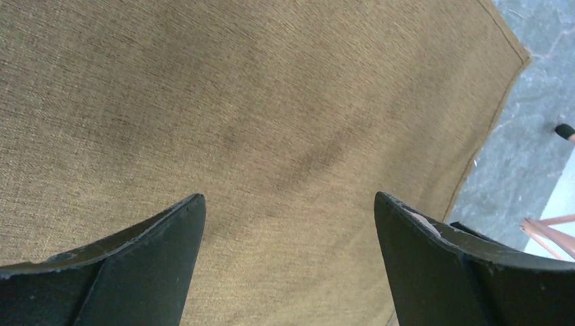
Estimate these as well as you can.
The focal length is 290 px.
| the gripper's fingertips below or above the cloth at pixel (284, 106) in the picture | below |
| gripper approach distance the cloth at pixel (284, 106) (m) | 0.09 |
